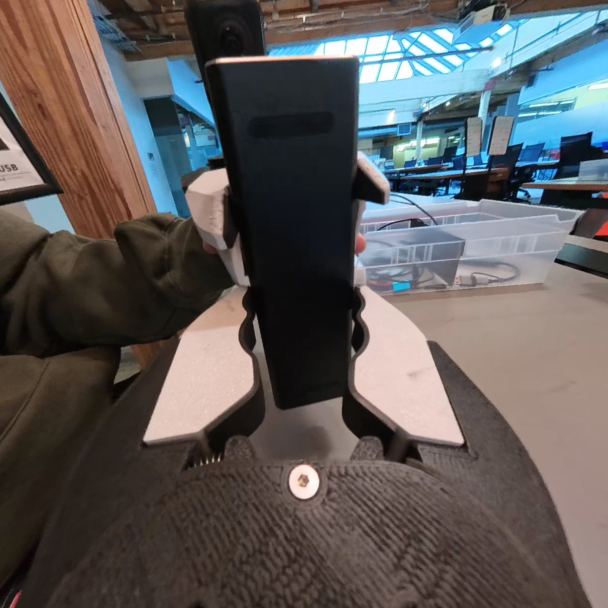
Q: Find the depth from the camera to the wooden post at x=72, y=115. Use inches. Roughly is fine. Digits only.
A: 24
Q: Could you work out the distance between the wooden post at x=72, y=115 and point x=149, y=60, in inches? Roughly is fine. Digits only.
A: 203
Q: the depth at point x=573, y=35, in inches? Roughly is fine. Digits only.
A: 178
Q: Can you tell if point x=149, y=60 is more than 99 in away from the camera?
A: Yep
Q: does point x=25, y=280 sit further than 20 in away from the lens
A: Nope
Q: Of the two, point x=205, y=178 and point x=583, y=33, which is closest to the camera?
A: point x=205, y=178
